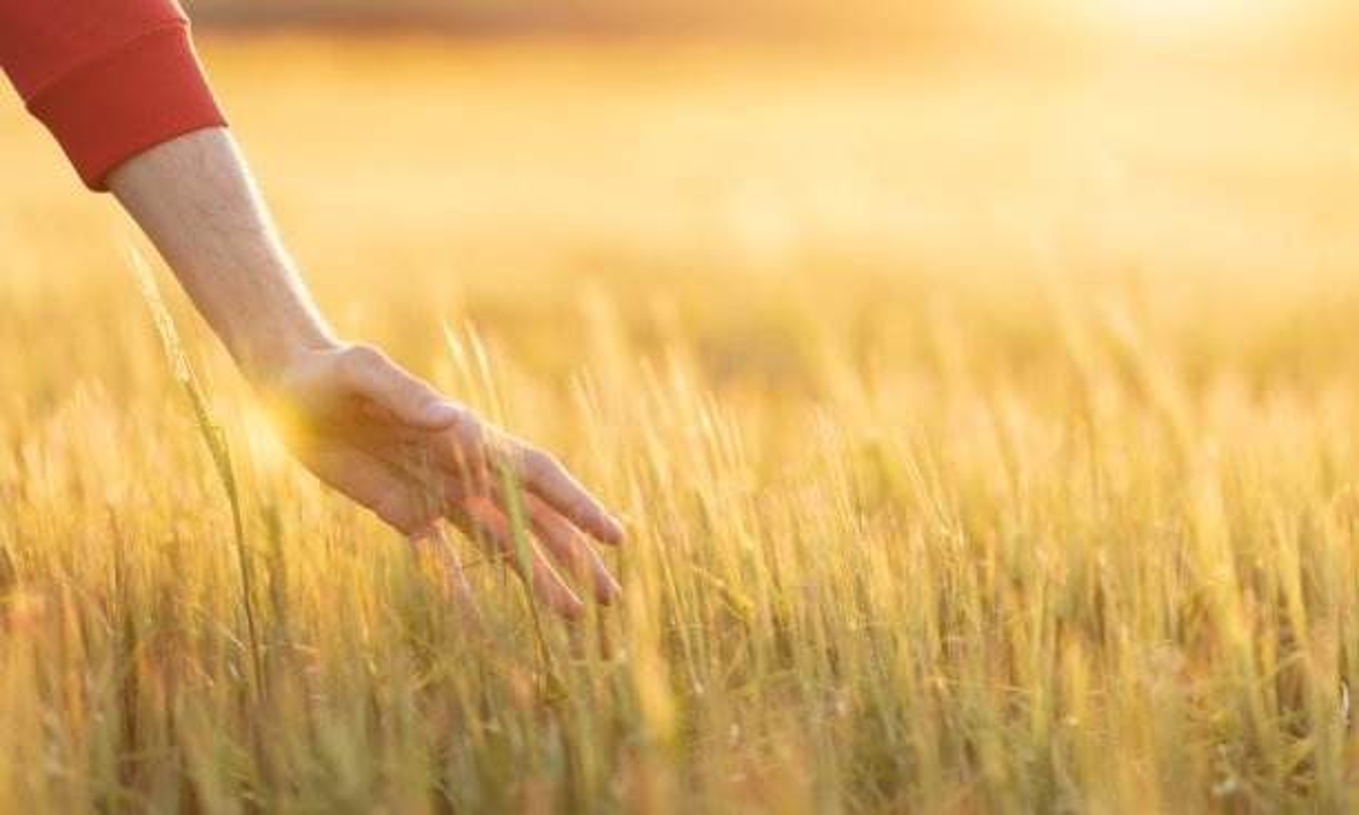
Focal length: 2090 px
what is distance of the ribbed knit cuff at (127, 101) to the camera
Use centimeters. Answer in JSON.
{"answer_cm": 102.1}
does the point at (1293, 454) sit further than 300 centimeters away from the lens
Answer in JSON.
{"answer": false}
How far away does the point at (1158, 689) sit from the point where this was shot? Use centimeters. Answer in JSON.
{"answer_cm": 90.9}
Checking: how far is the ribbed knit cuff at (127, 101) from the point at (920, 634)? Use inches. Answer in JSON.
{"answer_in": 18.2}
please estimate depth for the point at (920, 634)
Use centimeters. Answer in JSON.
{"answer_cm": 97.0}
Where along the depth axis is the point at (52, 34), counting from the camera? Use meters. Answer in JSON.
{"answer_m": 1.016}
